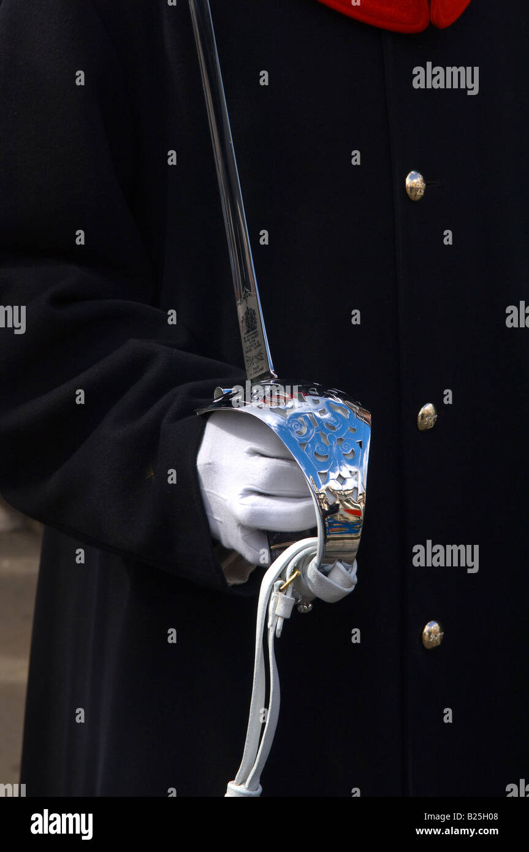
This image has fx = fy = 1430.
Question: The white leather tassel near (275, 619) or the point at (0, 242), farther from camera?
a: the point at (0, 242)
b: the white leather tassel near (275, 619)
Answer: a

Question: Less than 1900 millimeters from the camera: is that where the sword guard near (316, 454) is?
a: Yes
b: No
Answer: a

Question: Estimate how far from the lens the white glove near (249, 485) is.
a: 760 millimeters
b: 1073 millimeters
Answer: b

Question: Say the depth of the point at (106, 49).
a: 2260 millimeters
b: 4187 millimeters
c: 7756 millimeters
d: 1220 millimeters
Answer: d

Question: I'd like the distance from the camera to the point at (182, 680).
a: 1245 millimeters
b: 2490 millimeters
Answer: a

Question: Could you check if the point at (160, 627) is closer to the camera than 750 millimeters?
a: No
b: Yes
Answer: a

